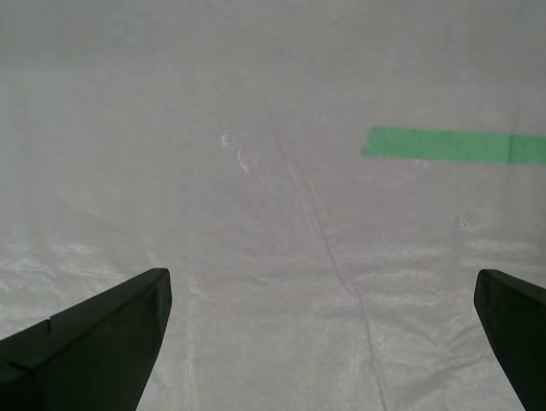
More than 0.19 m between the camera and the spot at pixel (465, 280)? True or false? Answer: true
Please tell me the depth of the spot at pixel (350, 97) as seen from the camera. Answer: 0.256 m
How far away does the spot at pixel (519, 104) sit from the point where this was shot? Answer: 0.259 m
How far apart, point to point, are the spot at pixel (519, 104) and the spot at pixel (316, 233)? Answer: 0.154 m
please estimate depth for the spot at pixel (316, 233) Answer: 0.263 m
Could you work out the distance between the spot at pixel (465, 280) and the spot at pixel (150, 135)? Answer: 0.224 m
